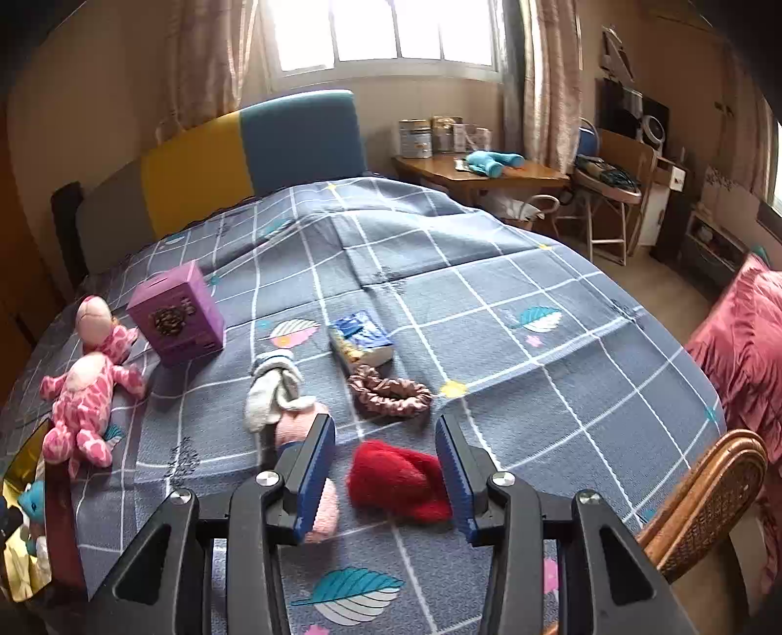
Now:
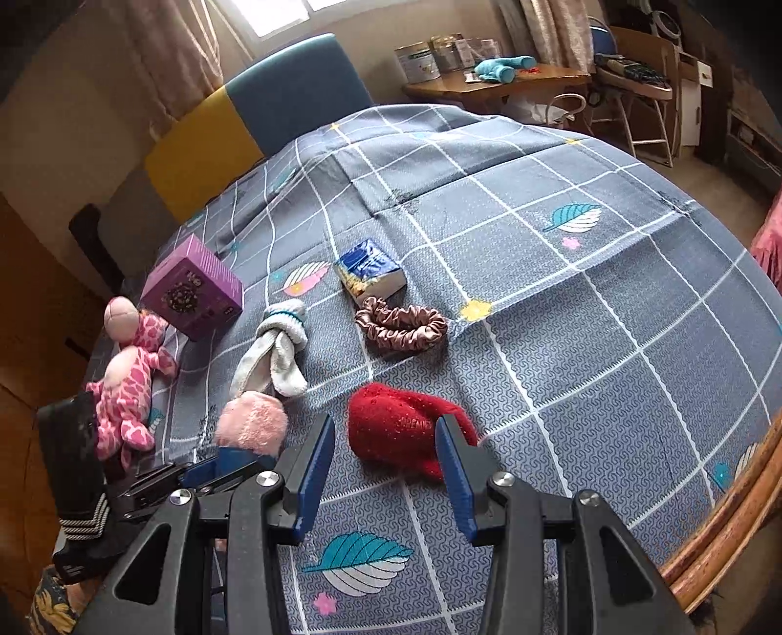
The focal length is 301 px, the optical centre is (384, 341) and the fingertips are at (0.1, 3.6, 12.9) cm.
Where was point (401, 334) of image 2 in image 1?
[391, 401]
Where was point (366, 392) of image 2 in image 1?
[370, 447]
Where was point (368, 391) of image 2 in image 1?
[371, 446]
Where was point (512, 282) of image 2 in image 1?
[484, 369]
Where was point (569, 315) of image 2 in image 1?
[528, 399]
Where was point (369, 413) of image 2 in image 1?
[376, 464]
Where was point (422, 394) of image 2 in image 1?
[417, 452]
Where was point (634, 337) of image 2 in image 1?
[579, 419]
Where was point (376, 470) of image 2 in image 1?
[367, 515]
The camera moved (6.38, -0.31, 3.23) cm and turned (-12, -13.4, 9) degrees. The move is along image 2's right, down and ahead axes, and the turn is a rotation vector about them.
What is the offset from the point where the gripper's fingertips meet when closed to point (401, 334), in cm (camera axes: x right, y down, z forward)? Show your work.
Same point in image 1: (391, 401)
Lens distortion: small
Corrected for the turn = (391, 401) rotated by (12, 13.4, -9) degrees = (467, 331)
Shift in x = 467 - 401 = 66 px
Pixels from centre = 467 - 384 = 83 px
Depth = (focal length × move right - pixels from centre × move ahead) / shift = (301 × 6.38 - 83 × 3.23) / 66 = (1920.38 - 268.09) / 66 = 1652.29 / 66 = 25.0 cm
Right of the camera = (x - centre x) × depth / focal length = (401 - 384) × 25.0 / 301 = 1.4 cm
Down from the camera = (y - centre y) × depth / focal length = (334 - 341) × 25.0 / 301 = -0.6 cm
From the fingertips = (right, down, depth) - fingertips = (1.4, -0.6, 25.0) - (0.1, 3.6, 12.9) = (1.3, -4.2, 12.1) cm
If I closed now, would that point be between the fingertips? no
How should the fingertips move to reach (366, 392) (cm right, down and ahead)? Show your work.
Same point in image 1: (370, 447)
Lens distortion: small
Corrected for the turn = (370, 447) rotated by (12, 13.4, -9) degrees = (452, 377)
Shift in x = 452 - 366 = 86 px
Pixels from centre = 452 - 384 = 68 px
Depth = (focal length × move right - pixels from centre × move ahead) / shift = (301 × 6.38 - 68 × 3.23) / 86 = (1920.38 - 219.64) / 86 = 1700.74 / 86 = 19.8 cm
Right of the camera = (x - centre x) × depth / focal length = (366 - 384) × 19.8 / 301 = -1.2 cm
Down from the camera = (y - centre y) × depth / focal length = (392 - 341) × 19.8 / 301 = 3.4 cm
From the fingertips = (right, down, depth) - fingertips = (-1.2, 3.4, 19.8) - (0.1, 3.6, 12.9) = (-1.3, -0.2, 6.9) cm
If I closed now, would that point be between the fingertips? no
